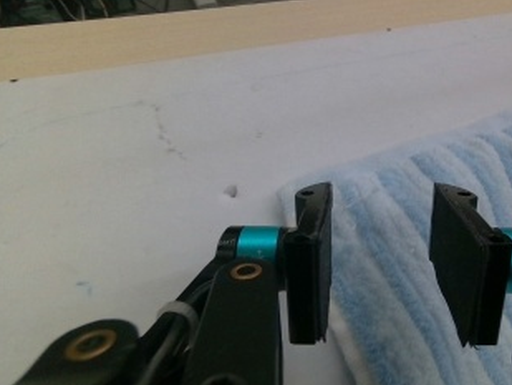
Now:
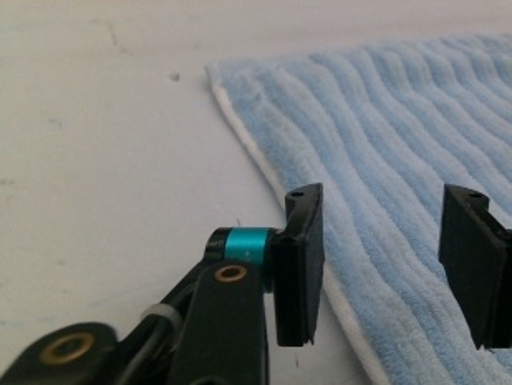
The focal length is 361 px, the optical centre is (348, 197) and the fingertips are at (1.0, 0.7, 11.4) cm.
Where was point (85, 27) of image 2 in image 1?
[128, 113]
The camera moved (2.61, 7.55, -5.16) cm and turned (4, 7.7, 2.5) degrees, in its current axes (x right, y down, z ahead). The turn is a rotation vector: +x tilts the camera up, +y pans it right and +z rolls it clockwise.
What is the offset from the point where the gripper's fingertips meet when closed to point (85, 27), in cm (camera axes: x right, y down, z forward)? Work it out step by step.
In image 1: (128, 113)
Lens distortion: small
Corrected for the turn = (128, 113) rotated by (-4, -7.7, -2.5) degrees = (55, 144)
Disparity in y = 144 - 27 = 117 px
Pixels from centre = 144 - 197 = -53 px
Depth = (focal length * move down - pixels from centre * move ahead) / disparity = (361 * 7.55 - (-53) * (-5.16)) / 117 = (2725.55 - 273.48) / 117 = 2452.07 / 117 = 21.0 cm
Right of the camera: about -15.5 cm
Down from the camera: about -10.0 cm
From the fingertips = (right, down, depth) - fingertips = (-15.5, -10.0, 21.0) - (1.0, 0.7, 11.4) = (-16.5, -10.7, 9.6) cm
Would the fingertips close on that exact spot? no
